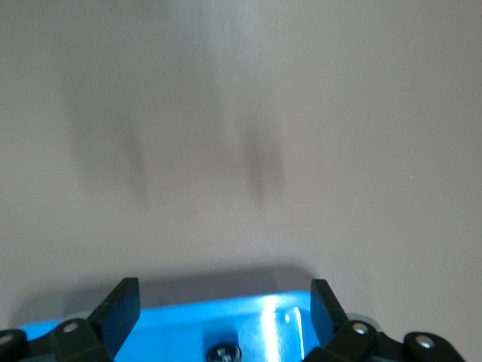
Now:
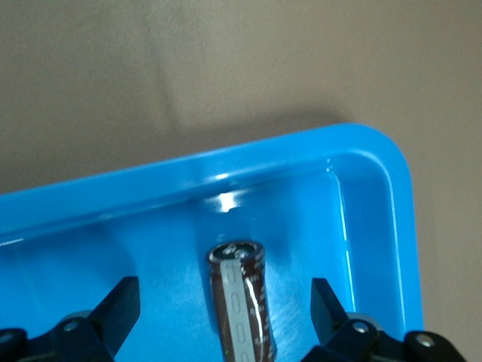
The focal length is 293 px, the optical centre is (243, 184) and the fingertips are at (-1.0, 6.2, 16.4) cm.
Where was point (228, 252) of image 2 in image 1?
[220, 353]
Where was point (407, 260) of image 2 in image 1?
out of view
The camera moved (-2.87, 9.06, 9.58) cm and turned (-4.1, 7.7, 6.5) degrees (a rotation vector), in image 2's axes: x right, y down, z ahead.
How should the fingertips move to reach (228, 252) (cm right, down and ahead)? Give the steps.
Match in image 1: (220, 353)
Lens distortion: small
Corrected for the turn = (220, 353) rotated by (4.1, -7.7, -6.5) degrees = (199, 332)
Shift in y = 332 - 252 = 80 px
Pixels from centre = 332 - 184 = 148 px
Depth = (focal length * move down - pixels from centre * move ahead) / shift = (293 * 9.06 - 148 * 9.58) / 80 = (2654.58 - 1417.84) / 80 = 1236.74 / 80 = 15.5 cm
Right of the camera = (x - centre x) * depth / focal length = (228 - 243) * 15.5 / 293 = -0.8 cm
Down from the camera = (y - centre y) * depth / focal length = (252 - 184) * 15.5 / 293 = 3.6 cm
From the fingertips = (right, down, depth) - fingertips = (-0.8, 3.6, 15.5) - (-1.0, 6.2, 16.4) = (0.2, -2.6, -0.9) cm
Would closing now pinch that exact spot? no
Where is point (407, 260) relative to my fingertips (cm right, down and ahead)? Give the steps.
Match in image 1: out of view, so can't triangulate
Estimated depth ≈ 15.3 cm
Right of the camera = (x - centre x) * depth / focal length = (407 - 243) * 15.3 / 293 = 8.6 cm
Down from the camera = (y - centre y) * depth / focal length = (260 - 184) * 15.3 / 293 = 4.0 cm
From the fingertips = (right, down, depth) - fingertips = (8.6, 4.0, 15.3) - (-1.0, 6.2, 16.4) = (9.6, -2.2, -1.1) cm
Would closing now pinch that exact spot? no
